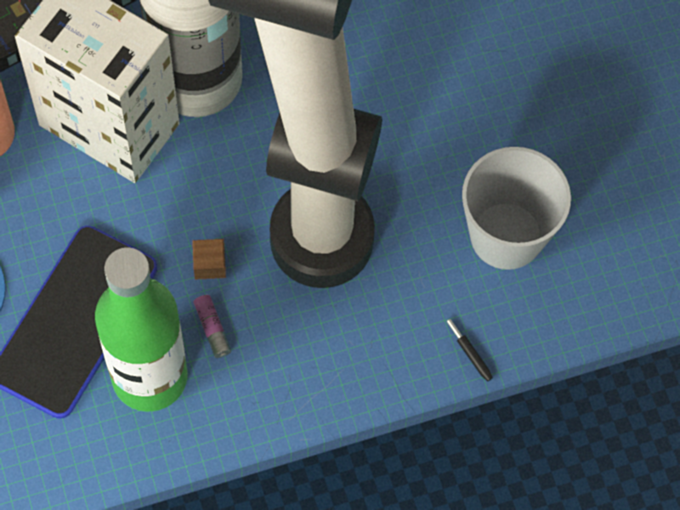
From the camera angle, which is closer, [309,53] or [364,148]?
[309,53]

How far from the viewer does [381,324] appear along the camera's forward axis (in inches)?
63.99

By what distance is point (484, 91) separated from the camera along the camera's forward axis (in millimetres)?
1704

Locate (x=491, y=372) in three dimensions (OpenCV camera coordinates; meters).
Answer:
(0.120, 0.093, 1.612)

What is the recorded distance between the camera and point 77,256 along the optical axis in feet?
5.36

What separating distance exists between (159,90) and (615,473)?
1081mm

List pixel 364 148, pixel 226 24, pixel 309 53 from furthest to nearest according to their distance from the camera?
pixel 226 24, pixel 364 148, pixel 309 53

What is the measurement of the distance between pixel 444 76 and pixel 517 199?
0.430ft

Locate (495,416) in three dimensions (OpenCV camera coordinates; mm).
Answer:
(191, 199, 2504)

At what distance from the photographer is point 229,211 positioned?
1659 mm

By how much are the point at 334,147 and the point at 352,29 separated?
1.156ft

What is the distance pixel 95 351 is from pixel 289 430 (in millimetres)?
165

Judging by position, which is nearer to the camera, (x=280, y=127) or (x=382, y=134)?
(x=280, y=127)

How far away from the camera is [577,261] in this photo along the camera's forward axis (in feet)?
5.41

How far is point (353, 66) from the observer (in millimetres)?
1710

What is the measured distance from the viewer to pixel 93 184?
1666mm

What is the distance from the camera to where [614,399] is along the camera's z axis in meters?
2.52
